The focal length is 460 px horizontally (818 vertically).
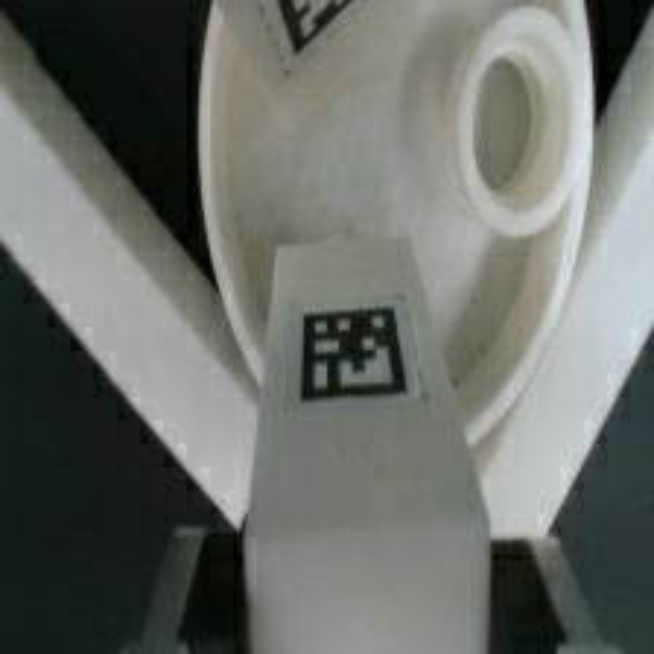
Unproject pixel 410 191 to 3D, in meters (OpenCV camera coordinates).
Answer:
(0.024, -0.022, 0.141)

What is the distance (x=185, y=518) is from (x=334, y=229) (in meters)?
0.08

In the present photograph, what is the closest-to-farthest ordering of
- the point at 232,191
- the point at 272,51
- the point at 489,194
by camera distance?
the point at 272,51, the point at 489,194, the point at 232,191

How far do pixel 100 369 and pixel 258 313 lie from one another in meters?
0.06

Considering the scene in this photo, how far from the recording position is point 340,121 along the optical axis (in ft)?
0.46

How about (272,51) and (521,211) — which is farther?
(521,211)

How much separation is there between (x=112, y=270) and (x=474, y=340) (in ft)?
0.35

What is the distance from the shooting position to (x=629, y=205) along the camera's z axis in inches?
4.61

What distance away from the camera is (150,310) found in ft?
0.41

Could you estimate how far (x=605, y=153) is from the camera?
0.13 metres

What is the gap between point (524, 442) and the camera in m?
0.12

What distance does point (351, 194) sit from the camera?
0.14 metres

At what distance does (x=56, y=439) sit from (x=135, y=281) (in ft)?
0.21

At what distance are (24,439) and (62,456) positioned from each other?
1.4cm

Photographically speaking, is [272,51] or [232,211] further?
[232,211]

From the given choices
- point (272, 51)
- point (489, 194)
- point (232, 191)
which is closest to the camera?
point (272, 51)

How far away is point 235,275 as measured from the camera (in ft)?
0.42

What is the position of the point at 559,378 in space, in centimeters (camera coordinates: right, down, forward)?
(6.0, 0.8, 12.3)

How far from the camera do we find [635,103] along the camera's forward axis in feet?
0.41

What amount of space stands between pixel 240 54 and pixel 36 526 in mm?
121

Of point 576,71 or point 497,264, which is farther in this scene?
point 497,264

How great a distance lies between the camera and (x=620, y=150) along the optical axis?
12.3 cm

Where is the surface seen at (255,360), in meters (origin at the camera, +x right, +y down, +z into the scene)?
(-0.021, 0.006, 0.126)
